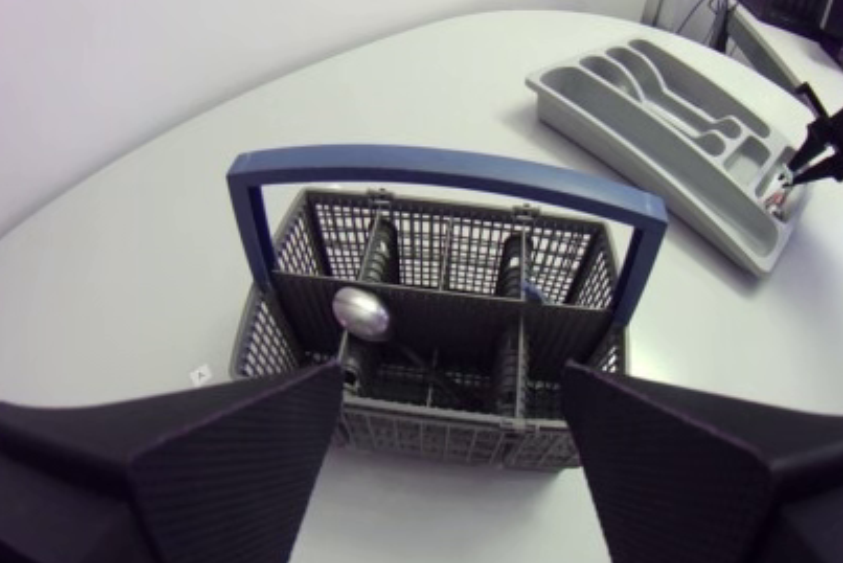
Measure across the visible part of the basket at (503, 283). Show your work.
Actual size ≈ 22.4 cm
Opposite edges: (256, 278), (623, 331)
Apparent size = √((623 − 256)² + (331 − 278)²) = 371 px
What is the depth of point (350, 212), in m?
0.33
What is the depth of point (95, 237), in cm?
43.5
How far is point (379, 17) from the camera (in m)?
0.70
